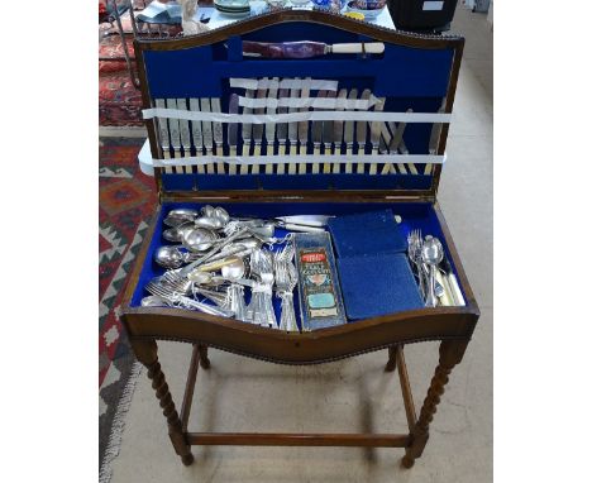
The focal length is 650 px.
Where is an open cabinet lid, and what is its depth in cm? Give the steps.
Position in the image: (314, 106)
Endpoints: (144, 109), (450, 106)
Apparent size = √((450 - 144)² + (109 - 106)²) = 306 px
Actual size ≈ 72.1 cm
Distance = focal length × actual size / apparent size = 650 × 72.1 / 306 = 153.2 cm
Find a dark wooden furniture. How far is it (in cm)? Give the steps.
Position in the image: (304, 342)
Endpoints: (300, 444), (304, 12)
Apparent size = √((304 - 300)² + (444 - 12)²) = 432 px
Actual size ≈ 90.4 cm
Distance = focal length × actual size / apparent size = 650 × 90.4 / 432 = 136.0 cm
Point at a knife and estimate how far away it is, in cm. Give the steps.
Position in the image: (306, 48)
Endpoints: (243, 49), (383, 47)
Apparent size = √((383 - 243)² + (49 - 47)²) = 140 px
Actual size ≈ 31.9 cm
Distance = focal length × actual size / apparent size = 650 × 31.9 / 140 = 148.1 cm
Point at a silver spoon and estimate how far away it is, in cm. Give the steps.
Position in the image: (431, 263)
Endpoints: (431, 306), (433, 238)
Apparent size = √((433 - 431)² + (306 - 238)²) = 68 px
Actual size ≈ 16.3 cm
Distance = focal length × actual size / apparent size = 650 × 16.3 / 68 = 155.8 cm
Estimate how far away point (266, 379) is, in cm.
204.8
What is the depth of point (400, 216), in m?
1.699
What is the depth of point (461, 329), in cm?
136.5
